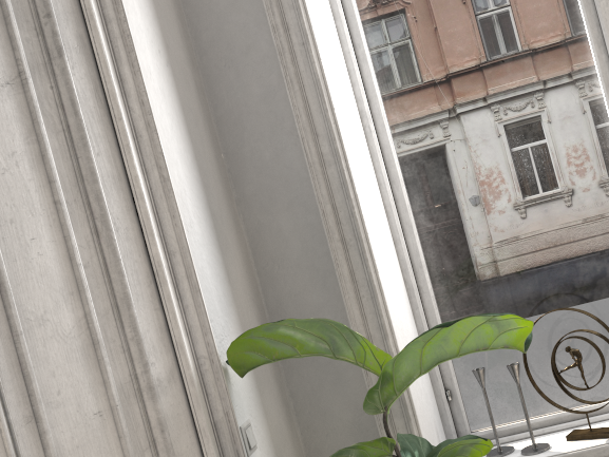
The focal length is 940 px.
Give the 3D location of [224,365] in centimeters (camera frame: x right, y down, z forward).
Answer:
(-20, 35, 239)

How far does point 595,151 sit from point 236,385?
1475mm

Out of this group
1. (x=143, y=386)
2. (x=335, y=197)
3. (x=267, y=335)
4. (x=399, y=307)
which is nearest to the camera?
(x=143, y=386)

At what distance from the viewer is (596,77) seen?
3064 mm

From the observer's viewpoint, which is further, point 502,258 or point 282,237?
point 502,258

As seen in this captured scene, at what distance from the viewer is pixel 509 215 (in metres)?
3.15

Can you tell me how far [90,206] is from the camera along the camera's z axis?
2.06 meters

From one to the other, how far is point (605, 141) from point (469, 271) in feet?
2.09

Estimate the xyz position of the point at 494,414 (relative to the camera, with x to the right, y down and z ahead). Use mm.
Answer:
(657, 644, 3198)

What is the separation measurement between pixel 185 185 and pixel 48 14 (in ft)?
1.89

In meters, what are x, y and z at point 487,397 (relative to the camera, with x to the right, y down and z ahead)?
(0.60, 0.56, 3.05)

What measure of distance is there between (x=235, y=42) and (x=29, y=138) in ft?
3.20

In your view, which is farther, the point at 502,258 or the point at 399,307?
the point at 502,258

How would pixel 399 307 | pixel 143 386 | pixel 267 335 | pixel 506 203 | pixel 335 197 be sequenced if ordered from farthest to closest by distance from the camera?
1. pixel 506 203
2. pixel 399 307
3. pixel 335 197
4. pixel 267 335
5. pixel 143 386

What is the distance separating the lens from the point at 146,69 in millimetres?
2410

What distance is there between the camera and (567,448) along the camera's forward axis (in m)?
2.90

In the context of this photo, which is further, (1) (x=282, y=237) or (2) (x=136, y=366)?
(1) (x=282, y=237)

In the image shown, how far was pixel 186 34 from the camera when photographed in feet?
9.21

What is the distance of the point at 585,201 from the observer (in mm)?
3093

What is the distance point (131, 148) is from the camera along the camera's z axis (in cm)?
214

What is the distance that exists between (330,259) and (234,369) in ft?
2.00

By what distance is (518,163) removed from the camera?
10.3 feet

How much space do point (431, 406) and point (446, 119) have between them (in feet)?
3.19
